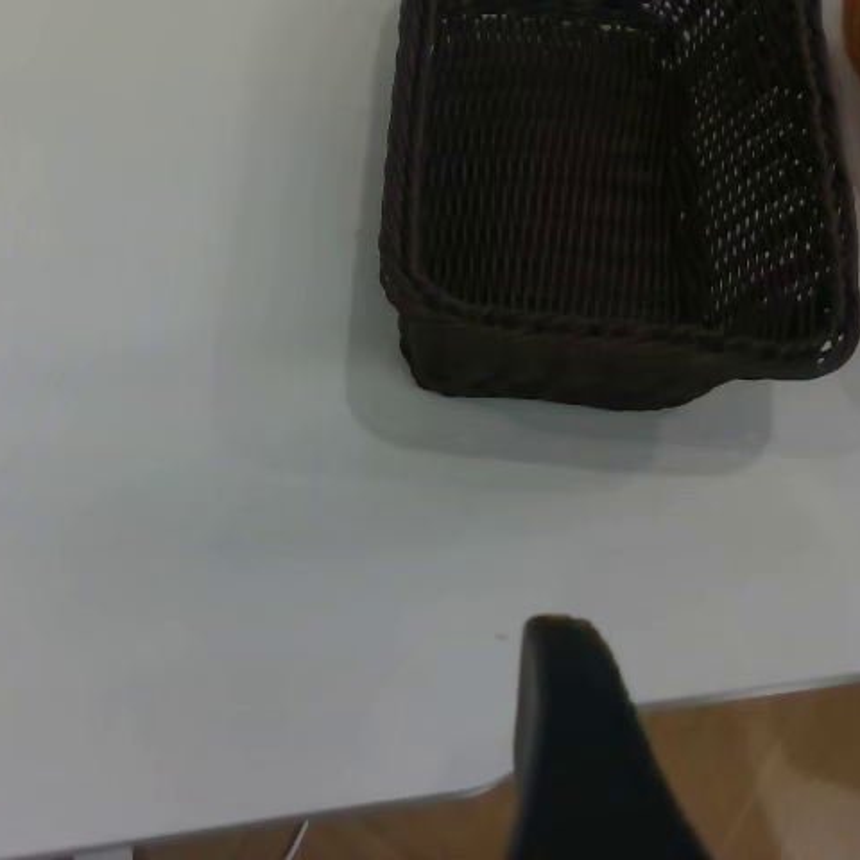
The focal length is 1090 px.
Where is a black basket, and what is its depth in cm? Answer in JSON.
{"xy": [610, 197], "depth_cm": 57.3}
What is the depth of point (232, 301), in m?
0.55
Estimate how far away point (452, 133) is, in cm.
58.7
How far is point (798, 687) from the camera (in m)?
0.48
